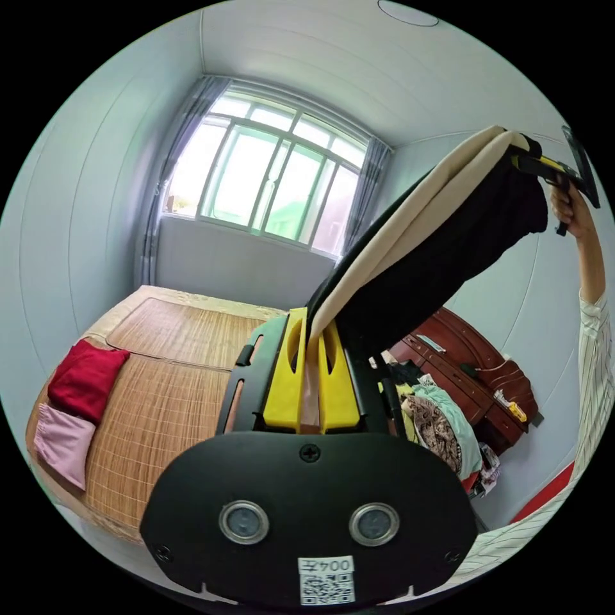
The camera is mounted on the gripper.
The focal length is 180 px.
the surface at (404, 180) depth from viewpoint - 6 feet.
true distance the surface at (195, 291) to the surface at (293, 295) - 5 feet.
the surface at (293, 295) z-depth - 9 feet.
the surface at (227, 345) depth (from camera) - 4 feet.
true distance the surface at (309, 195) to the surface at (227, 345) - 7 feet.
